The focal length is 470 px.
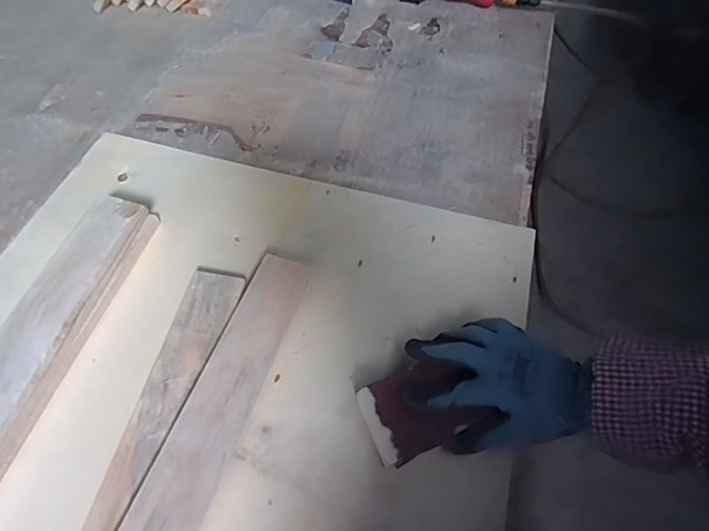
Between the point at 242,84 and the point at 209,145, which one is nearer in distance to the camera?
the point at 209,145

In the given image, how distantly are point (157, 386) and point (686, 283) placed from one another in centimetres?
163.5

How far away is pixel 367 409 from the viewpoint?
17.59 inches

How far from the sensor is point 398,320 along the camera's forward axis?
0.525 meters

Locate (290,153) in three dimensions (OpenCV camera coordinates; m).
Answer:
(-0.092, -0.162, 0.671)

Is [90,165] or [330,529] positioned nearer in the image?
[330,529]

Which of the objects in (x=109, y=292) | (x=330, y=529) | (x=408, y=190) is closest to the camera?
(x=330, y=529)

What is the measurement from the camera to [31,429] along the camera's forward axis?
17.74 inches

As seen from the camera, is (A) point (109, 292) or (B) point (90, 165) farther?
(B) point (90, 165)

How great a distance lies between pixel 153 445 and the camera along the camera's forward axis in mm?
433

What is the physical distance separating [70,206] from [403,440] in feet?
1.632

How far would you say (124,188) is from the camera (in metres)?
0.620

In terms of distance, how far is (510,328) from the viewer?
458 millimetres

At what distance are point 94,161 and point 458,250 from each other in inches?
19.98

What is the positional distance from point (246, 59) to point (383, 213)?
0.396 metres

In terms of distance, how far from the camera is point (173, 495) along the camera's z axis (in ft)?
1.309

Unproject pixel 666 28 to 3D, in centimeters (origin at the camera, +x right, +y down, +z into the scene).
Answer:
(87.6, -66.8, 131.7)

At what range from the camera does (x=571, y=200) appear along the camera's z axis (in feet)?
4.589

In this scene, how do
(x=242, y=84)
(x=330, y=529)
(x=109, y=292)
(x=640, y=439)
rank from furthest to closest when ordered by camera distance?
(x=242, y=84), (x=109, y=292), (x=330, y=529), (x=640, y=439)

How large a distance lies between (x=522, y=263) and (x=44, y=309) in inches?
20.24

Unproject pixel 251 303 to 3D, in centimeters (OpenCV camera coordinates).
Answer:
(-10.8, 4.0, 49.7)

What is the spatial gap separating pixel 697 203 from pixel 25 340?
1.850m

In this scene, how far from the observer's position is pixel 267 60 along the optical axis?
777 mm
